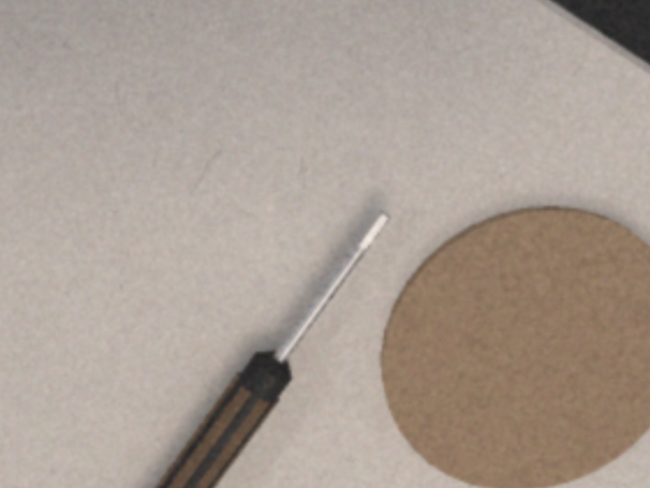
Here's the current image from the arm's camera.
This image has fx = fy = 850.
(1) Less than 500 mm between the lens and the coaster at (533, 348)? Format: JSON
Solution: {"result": true}
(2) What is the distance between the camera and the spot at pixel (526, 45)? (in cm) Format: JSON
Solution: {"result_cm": 20.5}
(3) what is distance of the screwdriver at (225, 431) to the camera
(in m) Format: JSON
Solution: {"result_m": 0.221}
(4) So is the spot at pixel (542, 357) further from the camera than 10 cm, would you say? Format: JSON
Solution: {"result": true}
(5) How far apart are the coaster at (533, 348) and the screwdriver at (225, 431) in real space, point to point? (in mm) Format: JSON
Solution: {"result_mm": 85}
